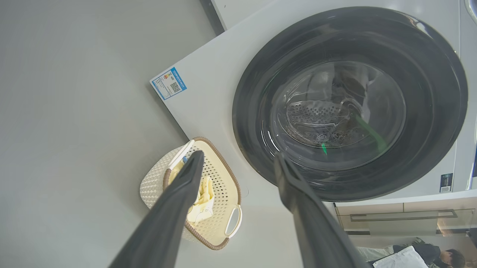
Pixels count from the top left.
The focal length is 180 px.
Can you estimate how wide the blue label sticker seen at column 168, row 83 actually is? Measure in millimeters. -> approximately 62 mm
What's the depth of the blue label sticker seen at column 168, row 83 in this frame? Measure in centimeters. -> approximately 49.7 cm
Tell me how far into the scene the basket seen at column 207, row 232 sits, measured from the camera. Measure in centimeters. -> approximately 56.6 cm
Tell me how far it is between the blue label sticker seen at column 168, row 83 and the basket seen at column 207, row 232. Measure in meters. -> approximately 0.458 m
